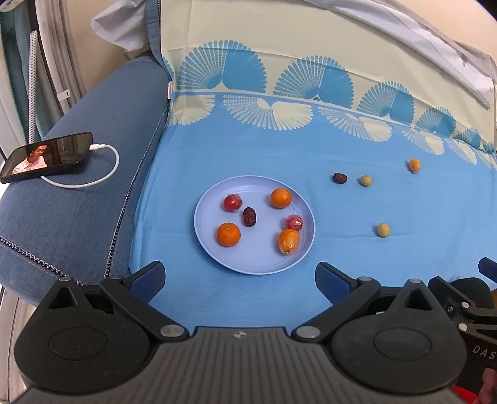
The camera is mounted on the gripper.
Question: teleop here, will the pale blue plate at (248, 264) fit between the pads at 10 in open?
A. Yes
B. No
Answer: A

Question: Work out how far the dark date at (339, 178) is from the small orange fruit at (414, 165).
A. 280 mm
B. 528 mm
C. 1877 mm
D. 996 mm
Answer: A

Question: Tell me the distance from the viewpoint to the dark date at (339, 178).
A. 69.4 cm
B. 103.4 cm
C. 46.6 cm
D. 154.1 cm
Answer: C

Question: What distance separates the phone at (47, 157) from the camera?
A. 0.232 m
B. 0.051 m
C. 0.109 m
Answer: A

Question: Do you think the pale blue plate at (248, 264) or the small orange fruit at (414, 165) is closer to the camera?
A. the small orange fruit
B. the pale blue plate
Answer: B

